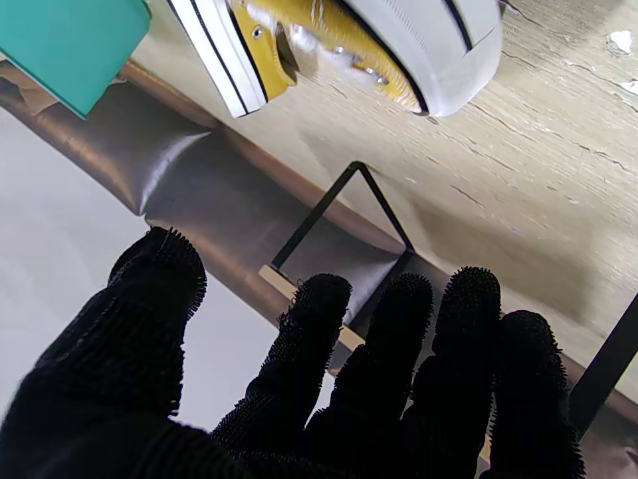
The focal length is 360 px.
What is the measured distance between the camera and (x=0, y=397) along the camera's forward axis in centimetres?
52.8

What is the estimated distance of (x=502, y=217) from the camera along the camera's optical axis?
0.984 ft

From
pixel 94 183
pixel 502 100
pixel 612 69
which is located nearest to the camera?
pixel 612 69

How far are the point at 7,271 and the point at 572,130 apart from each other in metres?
0.770

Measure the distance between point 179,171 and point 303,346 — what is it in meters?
0.588

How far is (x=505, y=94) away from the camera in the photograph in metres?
0.199

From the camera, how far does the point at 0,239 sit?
23.87 inches

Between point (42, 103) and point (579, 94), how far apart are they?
0.818 meters

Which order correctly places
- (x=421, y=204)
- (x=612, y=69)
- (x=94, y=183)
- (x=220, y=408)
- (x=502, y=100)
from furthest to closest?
(x=94, y=183)
(x=220, y=408)
(x=421, y=204)
(x=502, y=100)
(x=612, y=69)

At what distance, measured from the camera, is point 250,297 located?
0.568 m

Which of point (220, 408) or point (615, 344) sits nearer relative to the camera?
point (615, 344)

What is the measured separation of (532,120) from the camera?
0.200 metres

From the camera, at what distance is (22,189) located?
0.632 m

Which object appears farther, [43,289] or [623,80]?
[43,289]

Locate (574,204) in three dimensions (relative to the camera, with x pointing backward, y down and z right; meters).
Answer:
(-0.230, -0.022, 0.161)

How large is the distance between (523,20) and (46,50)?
0.433 meters

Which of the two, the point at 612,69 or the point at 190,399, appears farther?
the point at 190,399

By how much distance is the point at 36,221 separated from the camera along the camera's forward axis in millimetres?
617

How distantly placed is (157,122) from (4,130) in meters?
0.286

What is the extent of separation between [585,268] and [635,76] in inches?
6.88

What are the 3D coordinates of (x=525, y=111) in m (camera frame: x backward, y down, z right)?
(-0.199, -0.068, 0.111)

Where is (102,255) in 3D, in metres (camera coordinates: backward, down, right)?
(-0.602, 0.027, -0.364)

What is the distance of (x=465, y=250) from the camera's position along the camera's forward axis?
40.4 centimetres
